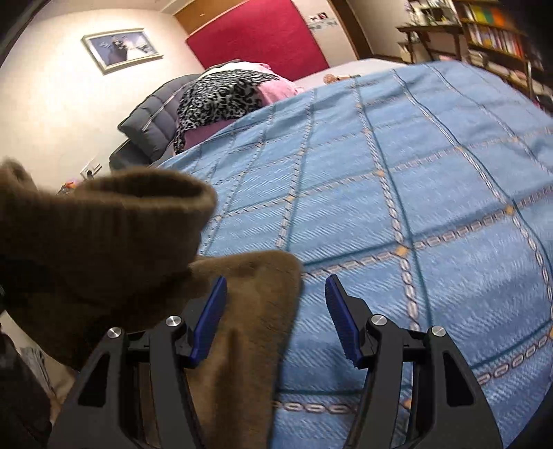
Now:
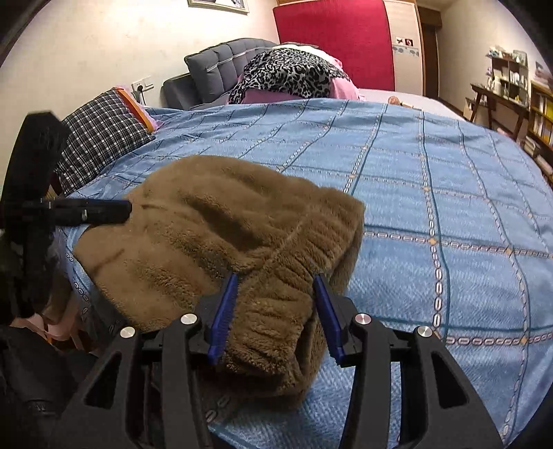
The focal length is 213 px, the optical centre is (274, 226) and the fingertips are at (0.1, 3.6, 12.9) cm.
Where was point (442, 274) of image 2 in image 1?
[418, 307]
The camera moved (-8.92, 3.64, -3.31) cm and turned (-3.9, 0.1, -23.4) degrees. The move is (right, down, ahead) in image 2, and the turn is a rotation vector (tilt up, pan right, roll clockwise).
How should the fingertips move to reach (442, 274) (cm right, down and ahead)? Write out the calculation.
In image 1: (418, 307)
Lens distortion: too large to triangulate
Depth ≈ 15.8 cm
Right of the camera ≈ 16.7 cm
Down from the camera ≈ 4.8 cm
Offset = (right, down, depth) - fingertips = (16.7, 4.8, 15.8) - (0.1, 3.6, 12.9) = (16.6, 1.2, 2.9) cm
Between the fingers? no
